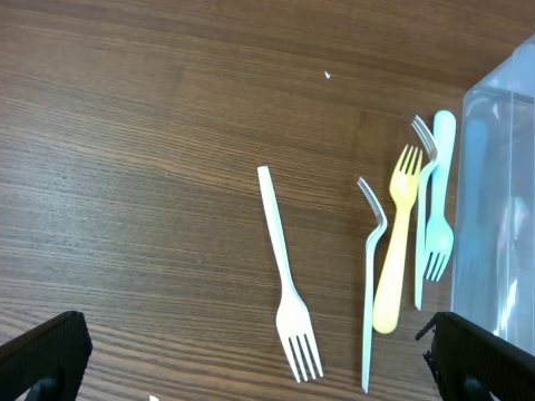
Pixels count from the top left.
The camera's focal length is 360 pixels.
Q1. Is the beige fork located at (x=407, y=173) right or left of the gripper's fingertips from this viewpoint?
A1. Right.

Q2. Please say whether the white fork located at (x=295, y=330) appears left or right of the beige fork located at (x=407, y=173) in the photo.
A2. Left.

Q3. Toward the white fork located at (x=295, y=330) in the image: is the beige fork located at (x=407, y=173) moved up or down?
A3. Down.

Q4. Hey, if I nudge the gripper 30 centimetres forward, are the fingertips going to end up short of the white fork located at (x=295, y=330)?
A4. No.

